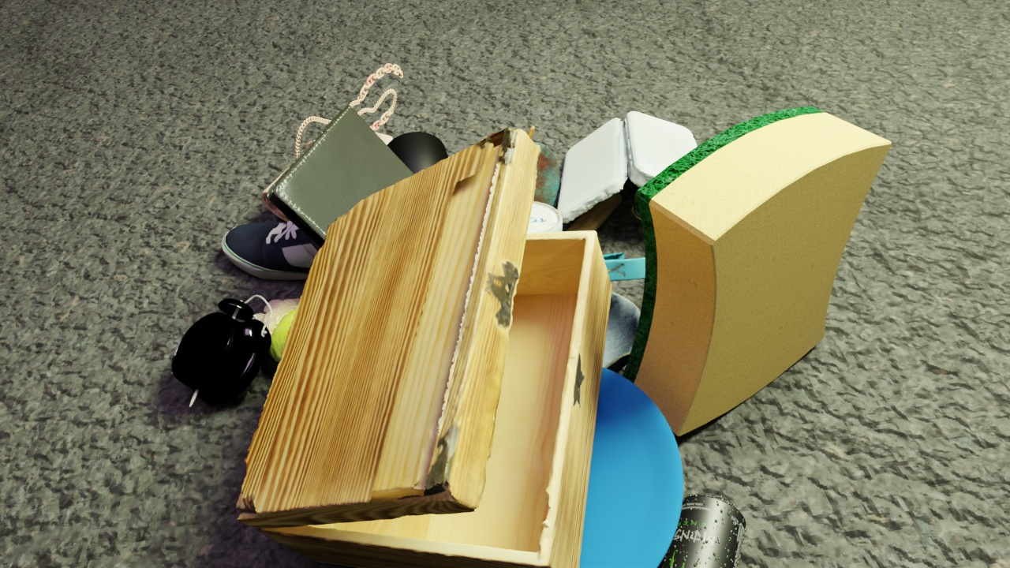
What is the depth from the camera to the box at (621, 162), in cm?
86.6
